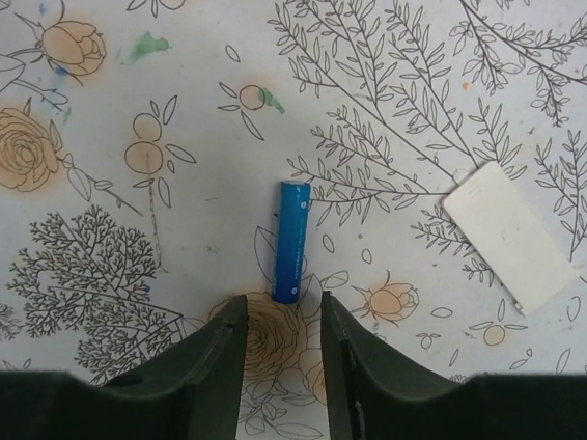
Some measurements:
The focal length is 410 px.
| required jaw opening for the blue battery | 1.0 cm. |
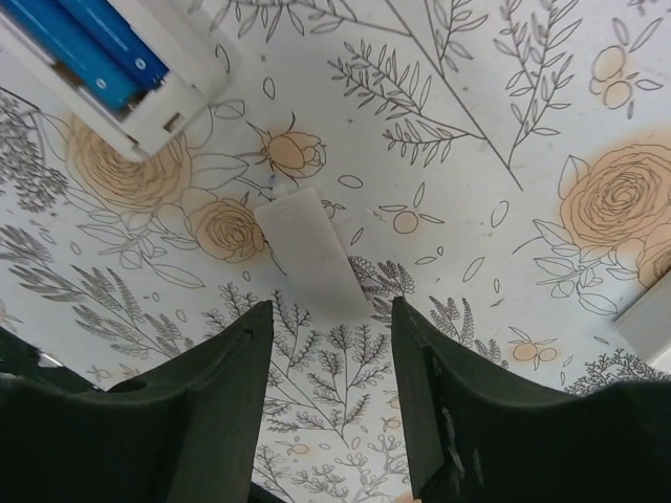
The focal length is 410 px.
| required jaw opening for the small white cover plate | 2.6 cm. |
